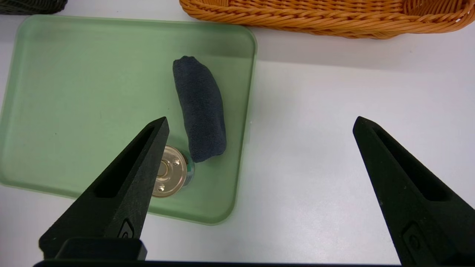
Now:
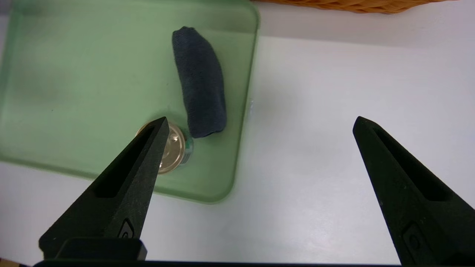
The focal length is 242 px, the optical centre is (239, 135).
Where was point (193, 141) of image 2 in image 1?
[195, 164]
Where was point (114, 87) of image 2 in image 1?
[116, 112]
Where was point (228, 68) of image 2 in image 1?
[227, 92]
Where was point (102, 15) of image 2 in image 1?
[105, 41]
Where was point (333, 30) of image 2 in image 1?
[327, 55]
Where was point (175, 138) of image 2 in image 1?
[177, 162]
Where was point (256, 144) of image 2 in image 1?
[256, 166]
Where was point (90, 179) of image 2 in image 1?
hidden
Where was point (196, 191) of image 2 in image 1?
[198, 212]
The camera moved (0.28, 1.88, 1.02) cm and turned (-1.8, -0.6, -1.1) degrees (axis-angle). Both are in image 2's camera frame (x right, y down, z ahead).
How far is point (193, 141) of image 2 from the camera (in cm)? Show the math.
Same point in image 1: (195, 164)
Lens distortion: small
With the camera's turn undone = (195, 164) rotated by (1.8, 0.6, 1.1) degrees = (197, 155)
Disparity in y = 155 - 141 = 14 px
Pixels from centre = 155 - 135 = 20 px
Depth = (focal length · move down - pixels from centre · move ahead) / disparity = (242 · 1.88 - 20 · 1.02) / 14 = (454.96 - 20.4) / 14 = 434.56 / 14 = 31.0 cm
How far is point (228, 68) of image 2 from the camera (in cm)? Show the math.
Same point in image 1: (227, 92)
Lens distortion: small
With the camera's turn undone = (227, 92) rotated by (1.8, 0.6, 1.1) degrees = (230, 84)
Disparity in y = 84 - 68 = 16 px
Pixels from centre = 84 - 135 = -51 px
Depth = (focal length · move down - pixels from centre · move ahead) / disparity = (242 · 1.88 - (-51) · 1.02) / 16 = (454.96 - (-52.02)) / 16 = 506.98 / 16 = 31.7 cm
